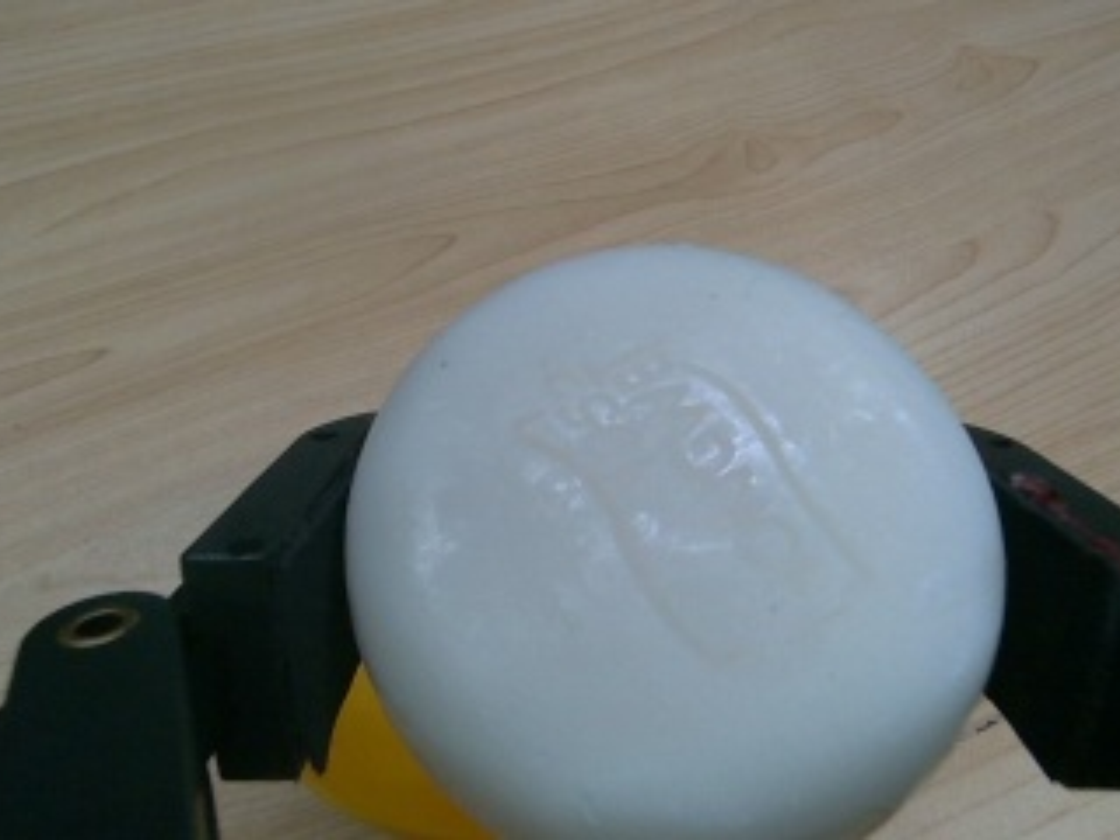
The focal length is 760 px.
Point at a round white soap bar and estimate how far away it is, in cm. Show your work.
Location: (673, 540)
Edge pixels: (348, 542), (999, 542)
Size in pixels = 999 - 348 = 651 px
Actual size: about 6.1 cm
Distance = focal length * actual size / size in pixels = 760 * 6.1 / 651 = 7.1 cm
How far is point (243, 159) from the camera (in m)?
0.232
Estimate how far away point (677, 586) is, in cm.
6.5
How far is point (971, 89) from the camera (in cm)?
27.4
